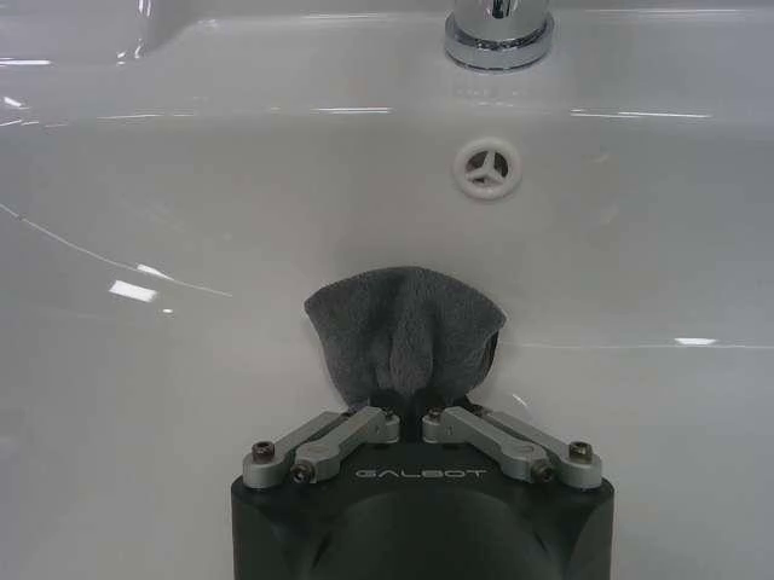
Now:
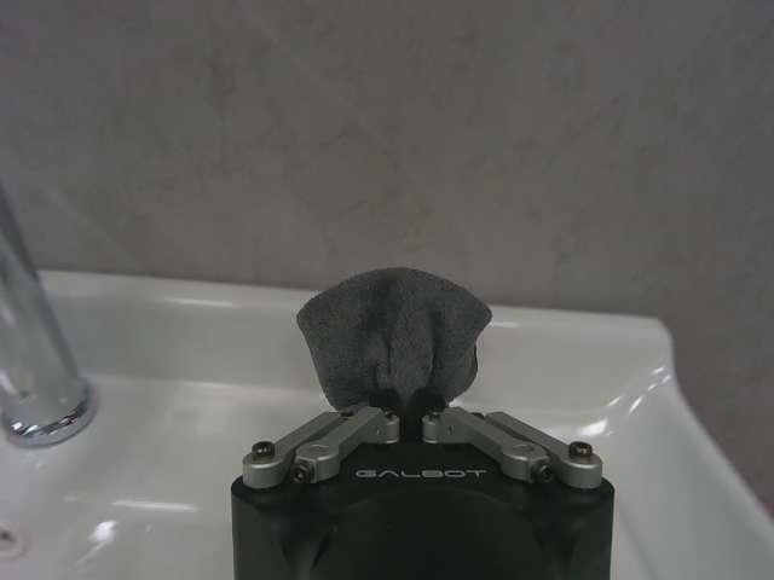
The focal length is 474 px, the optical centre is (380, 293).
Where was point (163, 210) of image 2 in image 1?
out of view
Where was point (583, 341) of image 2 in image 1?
out of view
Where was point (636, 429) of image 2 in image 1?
out of view
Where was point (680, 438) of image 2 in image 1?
out of view
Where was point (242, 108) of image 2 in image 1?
out of view
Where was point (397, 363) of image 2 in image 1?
moved
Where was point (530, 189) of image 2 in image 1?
out of view
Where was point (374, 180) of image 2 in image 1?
out of view
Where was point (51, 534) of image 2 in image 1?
[554, 163]
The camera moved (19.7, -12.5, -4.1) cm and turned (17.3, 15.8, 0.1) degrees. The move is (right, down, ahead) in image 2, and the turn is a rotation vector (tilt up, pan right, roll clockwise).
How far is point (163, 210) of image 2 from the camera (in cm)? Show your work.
Match in image 1: out of view, so can't triangulate
Estimated depth ≈ 29.5 cm
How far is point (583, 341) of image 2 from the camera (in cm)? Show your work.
Match in image 1: out of view, so can't triangulate
Estimated depth ≈ 32.5 cm
